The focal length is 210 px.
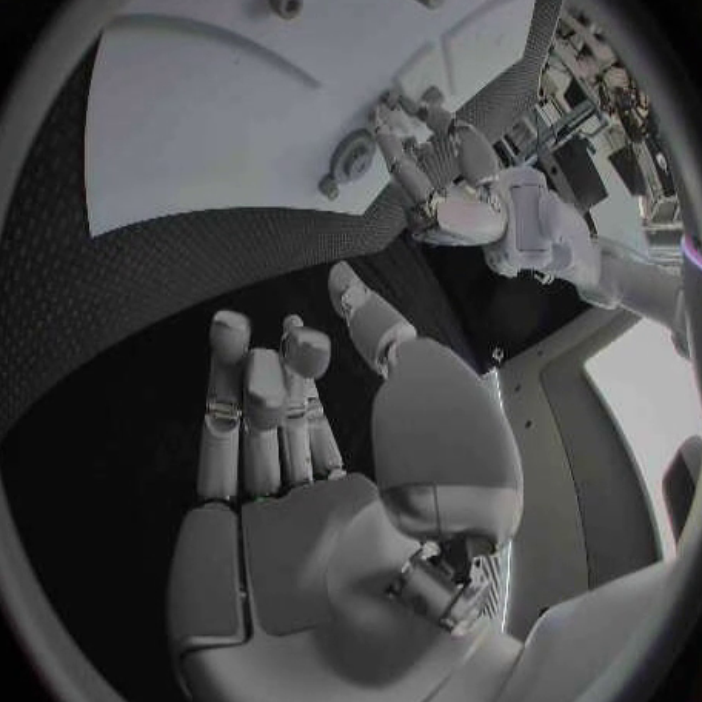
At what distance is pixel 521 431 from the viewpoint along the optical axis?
143.1 centimetres

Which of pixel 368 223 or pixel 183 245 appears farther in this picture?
pixel 368 223

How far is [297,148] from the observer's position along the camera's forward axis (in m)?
0.148

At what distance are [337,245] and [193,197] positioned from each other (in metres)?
0.348

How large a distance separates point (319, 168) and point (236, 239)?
10.9 centimetres

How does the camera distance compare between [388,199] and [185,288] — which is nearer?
[185,288]

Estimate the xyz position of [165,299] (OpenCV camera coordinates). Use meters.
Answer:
(-0.203, -0.047, 0.170)

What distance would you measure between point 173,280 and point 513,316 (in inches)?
107.95

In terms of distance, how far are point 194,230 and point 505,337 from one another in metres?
2.787

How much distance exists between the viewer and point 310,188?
0.210m

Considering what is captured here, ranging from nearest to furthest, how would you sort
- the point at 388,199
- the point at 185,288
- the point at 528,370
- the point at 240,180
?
the point at 240,180 → the point at 185,288 → the point at 388,199 → the point at 528,370

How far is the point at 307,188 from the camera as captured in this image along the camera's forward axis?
0.677 feet

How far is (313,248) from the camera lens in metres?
0.360

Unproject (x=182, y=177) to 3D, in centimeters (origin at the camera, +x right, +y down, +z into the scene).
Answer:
(-11.3, -9.5, 9.3)

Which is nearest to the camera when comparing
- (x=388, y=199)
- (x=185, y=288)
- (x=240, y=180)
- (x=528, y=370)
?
(x=240, y=180)

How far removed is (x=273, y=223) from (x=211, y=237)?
0.079m

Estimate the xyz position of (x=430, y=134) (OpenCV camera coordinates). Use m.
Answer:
(0.126, -0.274, 0.246)

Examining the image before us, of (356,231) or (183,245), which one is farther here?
(356,231)

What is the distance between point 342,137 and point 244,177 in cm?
10.5

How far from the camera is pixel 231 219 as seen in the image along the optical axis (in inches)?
6.54

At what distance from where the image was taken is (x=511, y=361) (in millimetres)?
2102

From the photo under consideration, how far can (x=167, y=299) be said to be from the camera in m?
0.172

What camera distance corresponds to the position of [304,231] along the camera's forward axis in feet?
0.943
